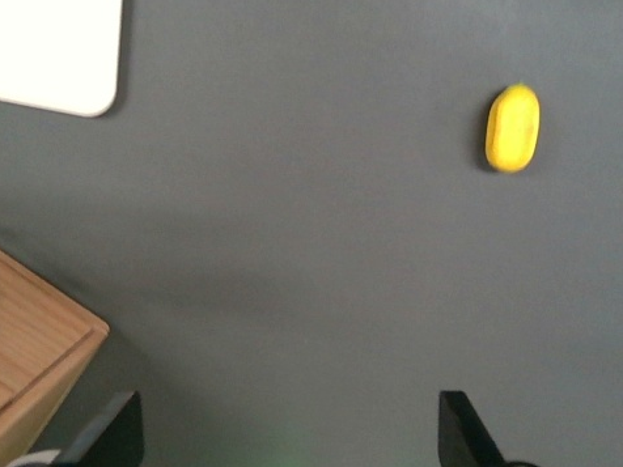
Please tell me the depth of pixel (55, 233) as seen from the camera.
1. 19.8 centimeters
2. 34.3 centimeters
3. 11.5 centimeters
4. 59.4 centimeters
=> 4
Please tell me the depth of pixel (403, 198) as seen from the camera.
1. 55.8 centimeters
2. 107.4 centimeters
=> 1
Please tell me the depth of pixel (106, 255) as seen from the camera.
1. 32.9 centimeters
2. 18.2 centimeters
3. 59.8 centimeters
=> 3
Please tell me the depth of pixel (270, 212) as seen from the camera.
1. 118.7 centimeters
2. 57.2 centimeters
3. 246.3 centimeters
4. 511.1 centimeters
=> 2
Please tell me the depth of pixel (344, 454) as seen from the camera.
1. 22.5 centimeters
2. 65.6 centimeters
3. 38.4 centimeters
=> 2
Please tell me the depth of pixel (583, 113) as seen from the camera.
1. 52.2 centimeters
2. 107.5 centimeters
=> 1
